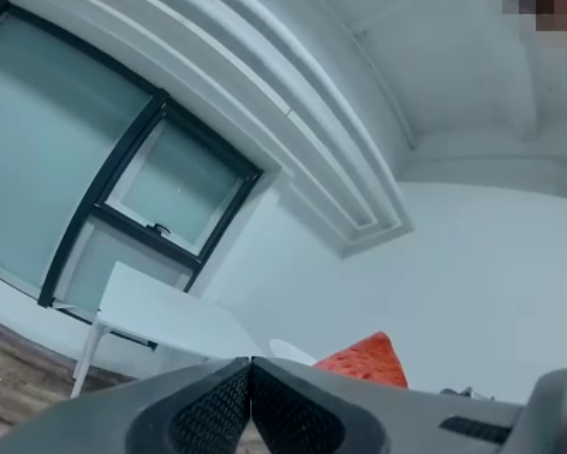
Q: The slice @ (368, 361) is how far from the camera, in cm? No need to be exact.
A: 12 centimetres.
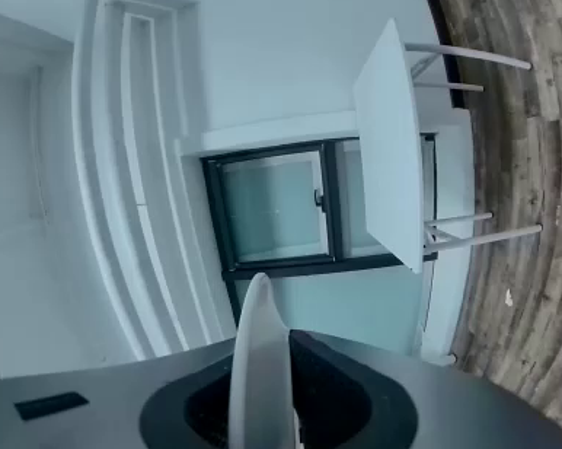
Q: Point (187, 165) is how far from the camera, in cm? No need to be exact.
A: 129 centimetres.
